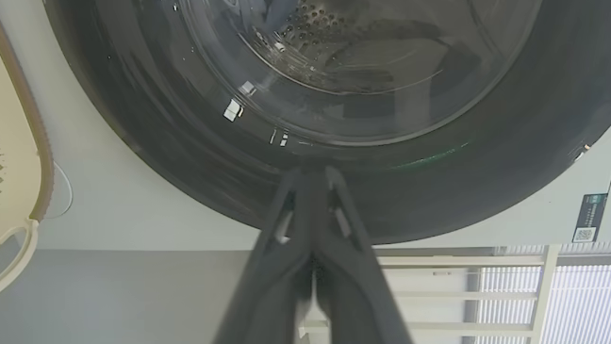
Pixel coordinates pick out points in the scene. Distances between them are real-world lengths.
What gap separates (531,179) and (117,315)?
2.513ft

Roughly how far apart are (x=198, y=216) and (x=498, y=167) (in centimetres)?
32.9

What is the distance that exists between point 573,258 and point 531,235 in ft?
1.125

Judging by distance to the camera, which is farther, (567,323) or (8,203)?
(567,323)

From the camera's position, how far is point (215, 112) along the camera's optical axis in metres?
0.428

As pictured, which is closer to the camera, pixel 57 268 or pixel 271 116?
pixel 271 116

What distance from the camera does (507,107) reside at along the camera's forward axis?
1.272ft

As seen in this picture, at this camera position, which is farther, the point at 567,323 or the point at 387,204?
the point at 567,323

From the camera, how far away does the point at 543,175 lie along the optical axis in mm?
400

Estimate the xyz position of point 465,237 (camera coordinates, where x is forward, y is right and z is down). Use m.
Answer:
(0.509, 0.180, 0.074)

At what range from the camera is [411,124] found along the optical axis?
422 mm

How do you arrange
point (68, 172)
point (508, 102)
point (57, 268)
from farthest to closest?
point (57, 268)
point (68, 172)
point (508, 102)

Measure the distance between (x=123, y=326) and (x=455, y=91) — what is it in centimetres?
78.1

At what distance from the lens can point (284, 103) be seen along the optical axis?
0.456 meters

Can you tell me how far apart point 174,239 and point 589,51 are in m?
0.475

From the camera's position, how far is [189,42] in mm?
411

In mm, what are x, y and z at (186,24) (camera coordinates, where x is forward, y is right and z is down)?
(409, -106, -133)

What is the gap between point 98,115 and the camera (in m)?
0.478

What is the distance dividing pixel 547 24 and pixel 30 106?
1.617 ft

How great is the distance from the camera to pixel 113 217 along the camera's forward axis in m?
0.560

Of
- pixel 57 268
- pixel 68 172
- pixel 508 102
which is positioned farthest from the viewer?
pixel 57 268

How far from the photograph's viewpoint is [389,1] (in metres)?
0.401

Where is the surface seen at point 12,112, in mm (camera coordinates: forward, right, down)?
(471, -295, -60)
